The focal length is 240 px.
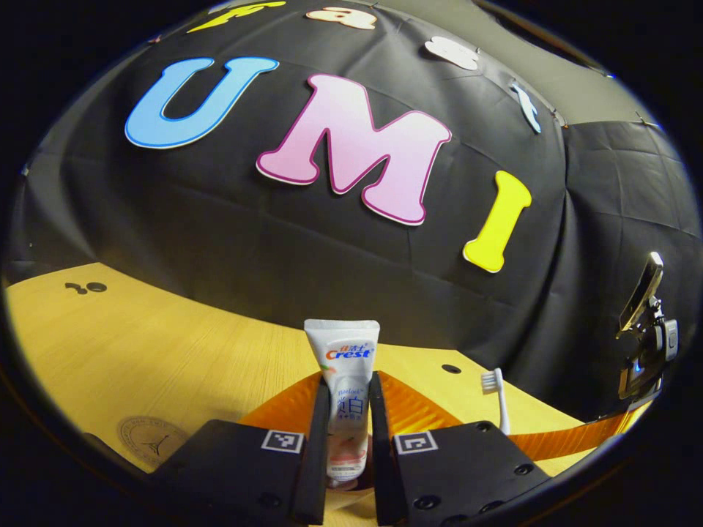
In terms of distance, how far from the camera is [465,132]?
46.6 centimetres

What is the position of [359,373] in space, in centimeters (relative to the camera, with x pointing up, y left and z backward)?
(-7.0, -0.5, -11.9)

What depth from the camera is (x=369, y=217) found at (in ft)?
1.538

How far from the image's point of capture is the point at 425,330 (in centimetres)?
59.5

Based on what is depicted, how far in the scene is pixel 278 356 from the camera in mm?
383

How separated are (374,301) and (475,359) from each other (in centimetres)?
50.2

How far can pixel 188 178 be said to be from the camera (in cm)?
35.1

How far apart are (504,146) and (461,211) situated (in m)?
0.299

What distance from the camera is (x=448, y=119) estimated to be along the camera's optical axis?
1.469 ft

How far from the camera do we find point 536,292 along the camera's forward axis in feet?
2.140

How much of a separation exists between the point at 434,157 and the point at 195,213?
52.8 centimetres

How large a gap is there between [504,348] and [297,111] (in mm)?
1014

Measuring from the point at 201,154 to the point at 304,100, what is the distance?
237 millimetres

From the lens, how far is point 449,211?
1.673ft

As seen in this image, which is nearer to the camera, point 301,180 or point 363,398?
point 363,398

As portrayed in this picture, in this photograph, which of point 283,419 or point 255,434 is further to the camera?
point 283,419

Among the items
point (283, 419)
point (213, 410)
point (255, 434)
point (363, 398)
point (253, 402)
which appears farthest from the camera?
point (253, 402)

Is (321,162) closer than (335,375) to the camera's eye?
No

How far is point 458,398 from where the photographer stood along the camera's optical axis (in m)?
0.384

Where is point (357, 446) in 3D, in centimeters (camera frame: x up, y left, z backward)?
(-11.1, -0.3, -8.9)

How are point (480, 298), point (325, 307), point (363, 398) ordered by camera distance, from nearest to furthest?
1. point (363, 398)
2. point (325, 307)
3. point (480, 298)

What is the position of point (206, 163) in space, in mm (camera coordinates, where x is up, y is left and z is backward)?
(221, 279, -352)

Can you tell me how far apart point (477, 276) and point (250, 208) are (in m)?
0.587
